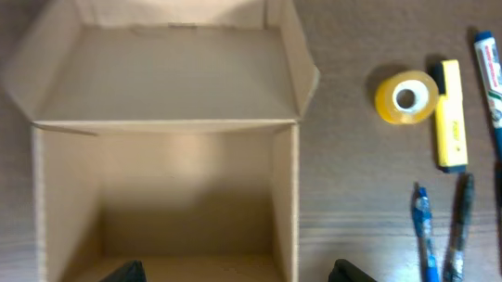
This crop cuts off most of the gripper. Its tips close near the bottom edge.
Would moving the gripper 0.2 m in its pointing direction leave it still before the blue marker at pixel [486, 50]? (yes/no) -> Yes
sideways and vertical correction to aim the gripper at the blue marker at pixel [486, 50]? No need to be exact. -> Right: 0.25 m and up: 0.05 m
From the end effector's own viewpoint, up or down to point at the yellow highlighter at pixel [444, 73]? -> Up
